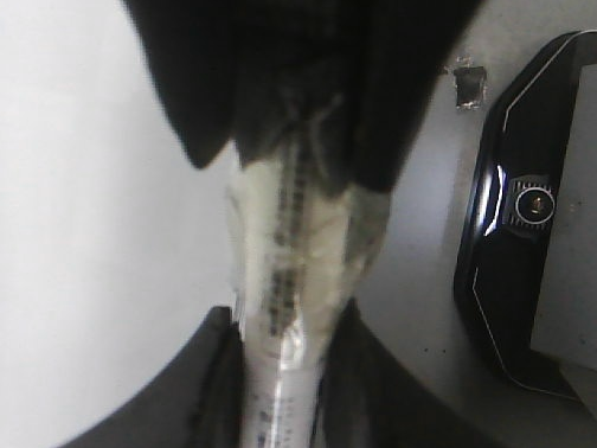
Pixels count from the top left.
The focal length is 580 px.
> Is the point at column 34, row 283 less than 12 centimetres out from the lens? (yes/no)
no
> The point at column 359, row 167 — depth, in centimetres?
about 8.2 centimetres
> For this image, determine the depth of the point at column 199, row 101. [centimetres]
about 7.4 centimetres
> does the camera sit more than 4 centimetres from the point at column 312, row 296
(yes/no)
yes
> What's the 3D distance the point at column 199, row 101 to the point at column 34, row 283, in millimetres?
about 199 millimetres
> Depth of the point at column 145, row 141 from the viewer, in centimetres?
about 27.1 centimetres
